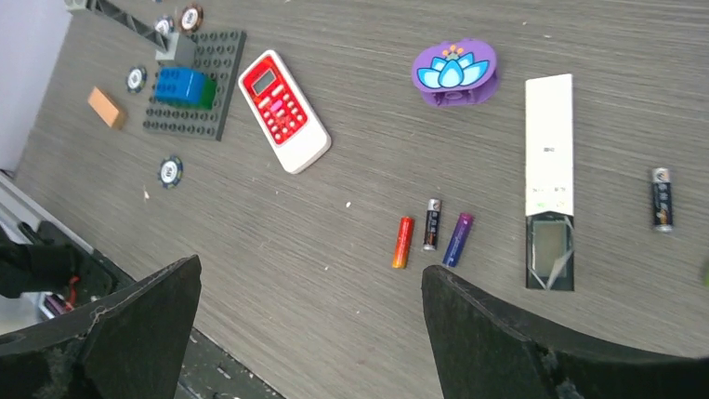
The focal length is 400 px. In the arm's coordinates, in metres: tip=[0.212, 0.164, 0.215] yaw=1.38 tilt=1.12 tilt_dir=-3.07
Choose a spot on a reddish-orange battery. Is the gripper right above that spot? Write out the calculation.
Reddish-orange battery: at (406, 222)
Spot straight below the gripper: (434, 283)
Error right in the image ≈ -0.019 m
Error up in the image ≈ 0.050 m
Image right, in the arm's axes = (cos(yaw), sin(yaw)) = (cos(1.38), sin(1.38)) = (0.190, 0.982)
Image up, in the arm's axes = (-sin(yaw), cos(yaw)) = (-0.982, 0.190)
Move = error right × image right + error up × image up = -0.019 × (0.190, 0.982) + 0.050 × (-0.982, 0.190) = (-0.053, -0.009) m
Target = tip + move = (0.212, 0.164) + (-0.053, -0.009) = (0.159, 0.155) m
Length of the move = √((-0.053)² + (-0.009)²) = 0.054 m
Lined up (within 0.02 m)? 0.054 ≥ 0.02, so no
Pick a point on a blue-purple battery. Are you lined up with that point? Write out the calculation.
Blue-purple battery: at (452, 253)
Spot straight below the gripper: (434, 283)
Error right in the image ≈ 0.017 m
Error up in the image ≈ 0.023 m
Image right, in the arm's axes = (cos(yaw), sin(yaw)) = (cos(1.38), sin(1.38)) = (0.190, 0.982)
Image up, in the arm's axes = (-sin(yaw), cos(yaw)) = (-0.982, 0.190)
Move = error right × image right + error up × image up = 0.017 × (0.190, 0.982) + 0.023 × (-0.982, 0.190) = (-0.019, 0.021) m
Target = tip + move = (0.212, 0.164) + (-0.019, 0.021) = (0.193, 0.185) m
Length of the move = √((-0.019)² + 0.021²) = 0.028 m
Lined up (within 0.02 m)? 0.028 ≥ 0.02, so no
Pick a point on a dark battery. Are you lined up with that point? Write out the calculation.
Dark battery: at (661, 174)
Spot straight below the gripper: (434, 283)
Error right in the image ≈ 0.152 m
Error up in the image ≈ 0.068 m
Image right, in the arm's axes = (cos(yaw), sin(yaw)) = (cos(1.38), sin(1.38)) = (0.190, 0.982)
Image up, in the arm's axes = (-sin(yaw), cos(yaw)) = (-0.982, 0.190)
Move = error right × image right + error up × image up = 0.152 × (0.190, 0.982) + 0.068 × (-0.982, 0.190) = (-0.038, 0.162) m
Target = tip + move = (0.212, 0.164) + (-0.038, 0.162) = (0.174, 0.326) m
Length of the move = √((-0.038)² + 0.162²) = 0.166 m
Lined up (within 0.02 m)? 0.166 ≥ 0.02, so no
